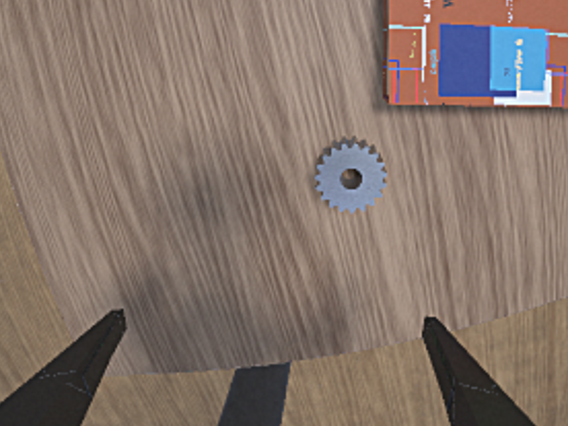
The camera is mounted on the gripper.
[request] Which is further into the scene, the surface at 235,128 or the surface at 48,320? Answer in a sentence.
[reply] Comparing the surface at 235,128 with the surface at 48,320, the object at greater depth is the surface at 48,320.
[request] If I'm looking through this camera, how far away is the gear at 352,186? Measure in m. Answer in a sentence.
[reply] The estimated depth of the gear at 352,186 from the camera is 0.245 m.
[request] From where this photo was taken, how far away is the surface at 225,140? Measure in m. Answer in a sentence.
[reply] Measured from the camera, the surface at 225,140 is 0.260 m away.
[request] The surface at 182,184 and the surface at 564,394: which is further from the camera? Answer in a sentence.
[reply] Of the surface at 182,184 and the surface at 564,394, the one sitting further away is the surface at 564,394.
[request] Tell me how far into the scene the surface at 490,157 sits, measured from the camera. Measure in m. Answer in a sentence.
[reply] The range from the camera to the surface at 490,157 is 0.247 m.
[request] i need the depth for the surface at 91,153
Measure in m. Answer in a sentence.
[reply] The depth of the surface at 91,153 is 0.273 m.
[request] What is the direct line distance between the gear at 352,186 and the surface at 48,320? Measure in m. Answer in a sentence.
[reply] The 3D distance between the gear at 352,186 and the surface at 48,320 comes to 1.194 m.
